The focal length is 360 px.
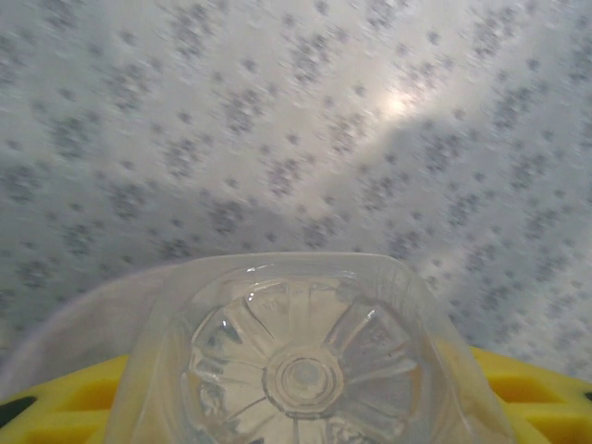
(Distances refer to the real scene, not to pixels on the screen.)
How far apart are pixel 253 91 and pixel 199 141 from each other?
80mm

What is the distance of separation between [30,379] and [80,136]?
0.254 metres

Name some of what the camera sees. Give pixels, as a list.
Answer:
- clear bottle (301, 370)

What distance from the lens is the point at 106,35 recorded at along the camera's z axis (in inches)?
13.27

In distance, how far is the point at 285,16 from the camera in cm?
34.0

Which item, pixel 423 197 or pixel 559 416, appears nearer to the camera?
pixel 559 416

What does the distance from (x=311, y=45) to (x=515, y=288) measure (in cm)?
44.6

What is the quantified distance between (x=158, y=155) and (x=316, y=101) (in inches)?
7.17

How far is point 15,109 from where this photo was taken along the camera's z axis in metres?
0.363

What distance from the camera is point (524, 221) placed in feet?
1.558

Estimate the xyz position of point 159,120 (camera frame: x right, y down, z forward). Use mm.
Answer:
(-148, -107, 379)

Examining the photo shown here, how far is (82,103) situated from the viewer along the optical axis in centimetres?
36.5

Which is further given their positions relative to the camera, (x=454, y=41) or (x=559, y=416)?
(x=454, y=41)

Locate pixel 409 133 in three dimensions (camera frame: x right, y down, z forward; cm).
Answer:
(12.2, -9.9, 40.5)

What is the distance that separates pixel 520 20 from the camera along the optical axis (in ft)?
1.168

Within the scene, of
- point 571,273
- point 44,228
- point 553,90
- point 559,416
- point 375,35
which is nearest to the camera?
point 559,416

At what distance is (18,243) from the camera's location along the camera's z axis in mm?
439

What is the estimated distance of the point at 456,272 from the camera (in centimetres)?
51.0
